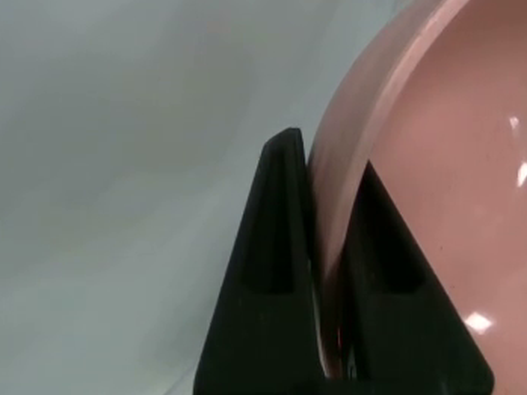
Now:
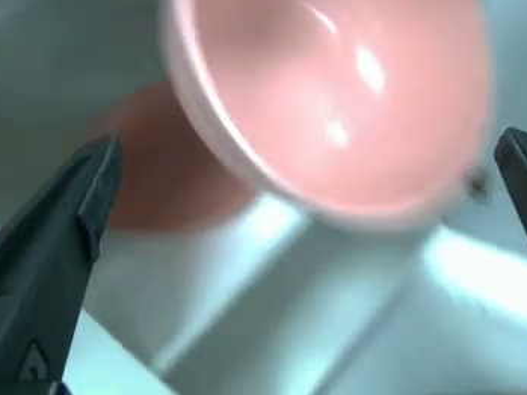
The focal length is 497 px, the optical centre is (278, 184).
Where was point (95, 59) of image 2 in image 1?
out of view
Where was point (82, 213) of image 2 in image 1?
on the gripper
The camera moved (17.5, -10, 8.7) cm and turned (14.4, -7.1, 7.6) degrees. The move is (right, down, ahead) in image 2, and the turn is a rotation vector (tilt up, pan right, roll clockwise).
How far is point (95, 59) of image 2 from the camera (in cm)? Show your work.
Match in image 1: out of view, so can't triangulate
Estimated depth ≈ 47.2 cm
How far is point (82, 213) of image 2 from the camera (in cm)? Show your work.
Match in image 1: it moves with the camera, so can't triangulate
Estimated depth ≈ 9.9 cm
